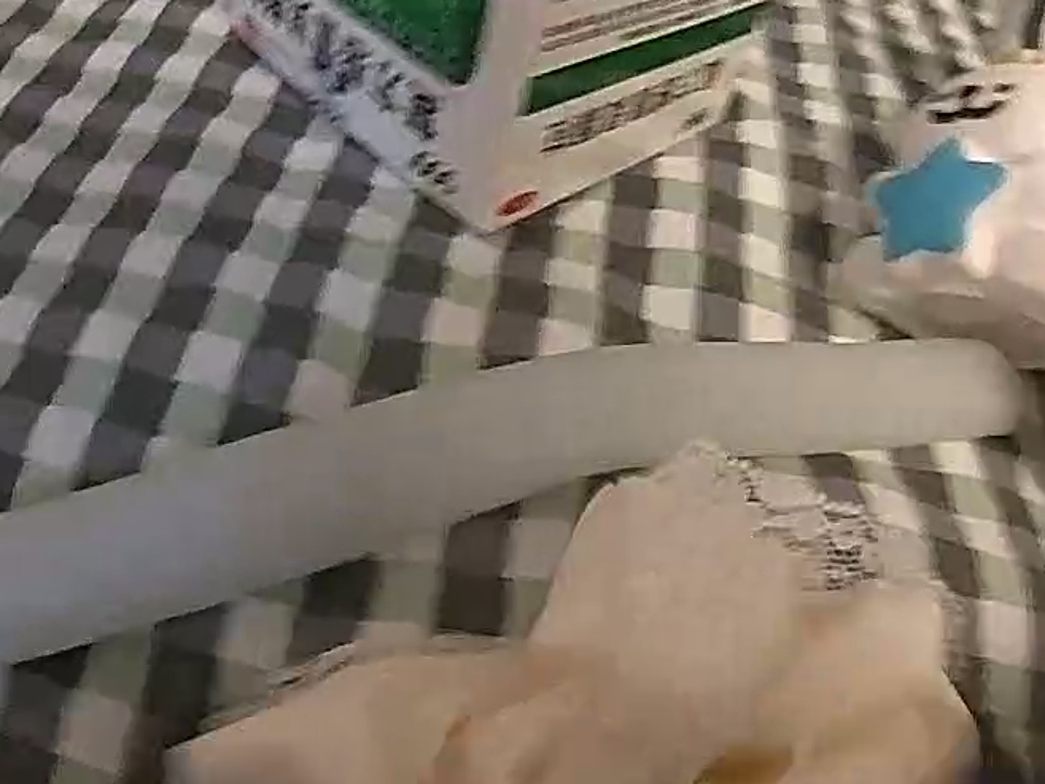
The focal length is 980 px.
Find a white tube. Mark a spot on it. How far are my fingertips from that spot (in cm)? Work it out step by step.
Where the fingertips would meet: at (586, 711), depth ~ 13.1 cm
White tube: at (186, 533), depth ~ 12.5 cm
Forward = object depth - fingertip depth = 12.5 - 13.1 = -0.6 cm
Right of the fingertips ~ -5.4 cm
Down from the fingertips ~ -2.4 cm
Distance = sqrt(forward**2 + right**2 + down**2) = sqrt((-0.6)**2 + (-5.4)**2 + (-2.4)**2) = 5.9 cm
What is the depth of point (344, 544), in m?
0.13
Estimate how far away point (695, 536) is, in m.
0.11
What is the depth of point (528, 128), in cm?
16.3
